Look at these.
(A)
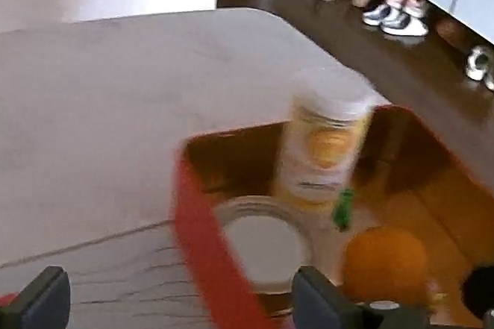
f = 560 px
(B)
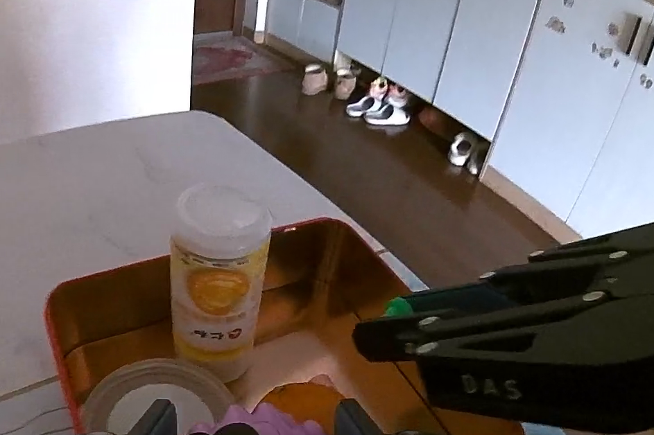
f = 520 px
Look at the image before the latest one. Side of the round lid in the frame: right.
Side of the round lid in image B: left.
